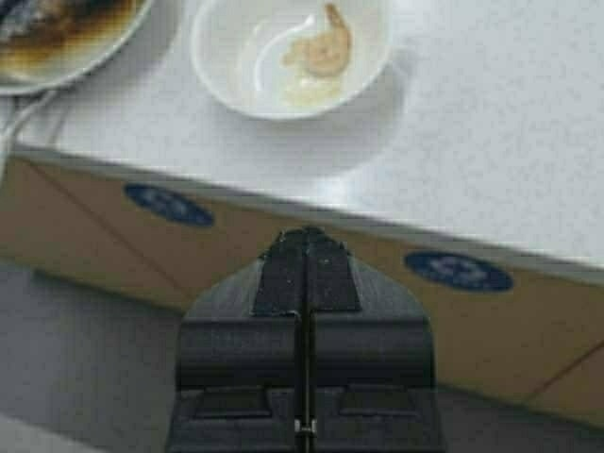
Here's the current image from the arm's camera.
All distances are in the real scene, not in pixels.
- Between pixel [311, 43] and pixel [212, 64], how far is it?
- 7.2 centimeters
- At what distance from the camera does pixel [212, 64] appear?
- 43.0 centimeters
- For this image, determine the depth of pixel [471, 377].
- 96.7 centimeters
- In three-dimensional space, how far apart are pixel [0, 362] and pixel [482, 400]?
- 103.2 centimeters
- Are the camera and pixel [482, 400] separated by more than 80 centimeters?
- yes
